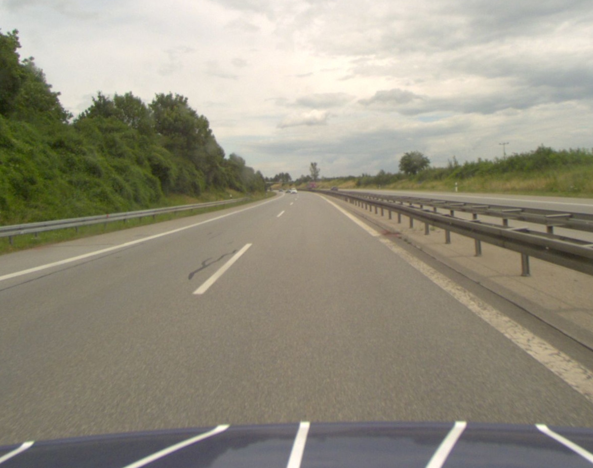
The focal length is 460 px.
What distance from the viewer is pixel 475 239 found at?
26.0 ft

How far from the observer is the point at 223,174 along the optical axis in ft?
237

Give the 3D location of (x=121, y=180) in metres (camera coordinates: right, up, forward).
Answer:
(-11.96, 3.70, 31.54)

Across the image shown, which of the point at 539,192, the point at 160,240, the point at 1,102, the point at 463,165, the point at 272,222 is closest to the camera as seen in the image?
the point at 160,240

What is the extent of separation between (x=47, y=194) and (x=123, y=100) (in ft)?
77.9

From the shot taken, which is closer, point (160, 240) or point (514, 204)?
point (160, 240)

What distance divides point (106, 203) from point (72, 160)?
13.6 ft

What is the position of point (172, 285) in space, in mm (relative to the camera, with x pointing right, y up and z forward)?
(-2203, -887, 8379)

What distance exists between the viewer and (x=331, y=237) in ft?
47.5

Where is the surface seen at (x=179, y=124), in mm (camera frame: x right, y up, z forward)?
(-14811, 13965, 57658)

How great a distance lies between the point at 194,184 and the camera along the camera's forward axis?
54444 millimetres

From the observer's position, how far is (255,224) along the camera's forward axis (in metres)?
20.7

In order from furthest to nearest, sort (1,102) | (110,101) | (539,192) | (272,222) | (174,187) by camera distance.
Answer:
(174,187) → (110,101) → (539,192) → (1,102) → (272,222)

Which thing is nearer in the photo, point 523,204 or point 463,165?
point 523,204

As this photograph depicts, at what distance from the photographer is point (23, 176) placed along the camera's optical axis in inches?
880

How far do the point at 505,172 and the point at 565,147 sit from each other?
24.3ft

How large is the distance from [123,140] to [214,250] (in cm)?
2959

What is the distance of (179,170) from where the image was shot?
1740 inches

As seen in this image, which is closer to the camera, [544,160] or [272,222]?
[272,222]

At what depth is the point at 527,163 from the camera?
149 ft

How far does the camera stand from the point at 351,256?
10.8m

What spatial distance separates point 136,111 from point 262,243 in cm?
3530

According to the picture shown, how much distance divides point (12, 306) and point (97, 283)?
162 centimetres
